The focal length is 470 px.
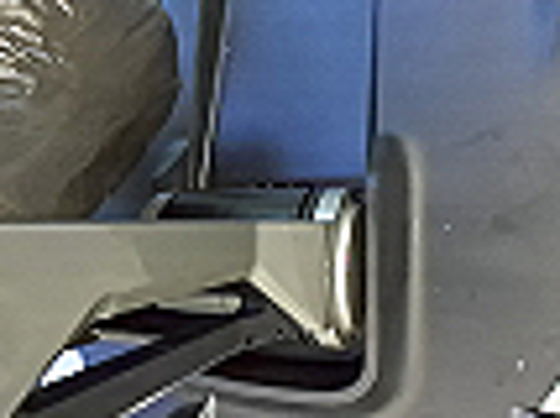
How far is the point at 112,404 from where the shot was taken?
187 millimetres

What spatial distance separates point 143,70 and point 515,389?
35.3cm

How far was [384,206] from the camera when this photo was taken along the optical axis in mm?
372

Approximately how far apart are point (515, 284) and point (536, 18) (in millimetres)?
212

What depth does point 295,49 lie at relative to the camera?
49.6cm

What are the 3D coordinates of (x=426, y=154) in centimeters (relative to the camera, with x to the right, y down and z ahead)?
(11.9, -4.5, 38.1)

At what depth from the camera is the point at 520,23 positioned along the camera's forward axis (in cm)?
37.1

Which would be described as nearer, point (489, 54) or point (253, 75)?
point (489, 54)

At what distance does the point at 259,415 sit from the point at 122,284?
10.30 inches

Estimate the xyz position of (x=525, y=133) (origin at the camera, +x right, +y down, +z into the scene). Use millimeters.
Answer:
(189, -58, 356)

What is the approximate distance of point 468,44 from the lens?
381mm

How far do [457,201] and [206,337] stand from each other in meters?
0.228

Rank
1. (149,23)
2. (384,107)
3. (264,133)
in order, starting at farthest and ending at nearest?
(264,133) → (384,107) → (149,23)

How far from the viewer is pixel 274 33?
510mm

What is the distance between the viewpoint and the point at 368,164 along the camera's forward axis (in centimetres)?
38.5

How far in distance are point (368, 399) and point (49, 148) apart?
0.290m

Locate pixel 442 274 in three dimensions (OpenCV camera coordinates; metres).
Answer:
(0.126, 0.051, 0.363)

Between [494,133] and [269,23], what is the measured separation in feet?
0.899

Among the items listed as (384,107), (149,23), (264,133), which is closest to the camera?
(149,23)

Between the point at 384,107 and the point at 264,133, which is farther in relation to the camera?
the point at 264,133

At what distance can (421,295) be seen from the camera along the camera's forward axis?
0.368m

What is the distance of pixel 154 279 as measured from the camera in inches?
7.79
